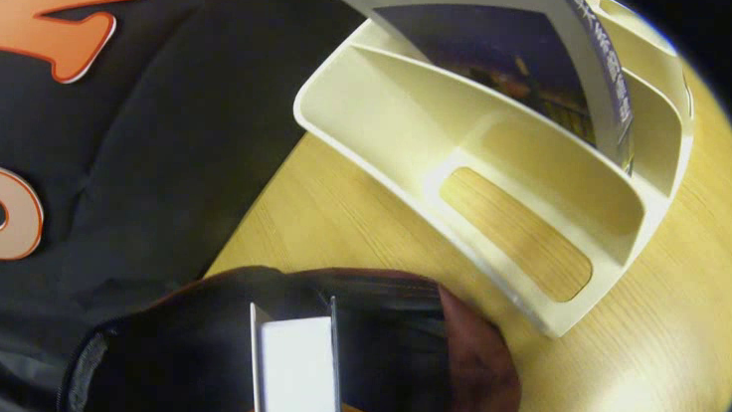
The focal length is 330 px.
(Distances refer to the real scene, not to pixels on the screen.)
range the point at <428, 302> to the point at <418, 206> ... 4.4 inches
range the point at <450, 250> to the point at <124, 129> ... 17.1 inches
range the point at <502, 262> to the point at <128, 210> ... 19.8 inches
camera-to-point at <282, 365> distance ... 4.2 inches
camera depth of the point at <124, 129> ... 13.0 inches
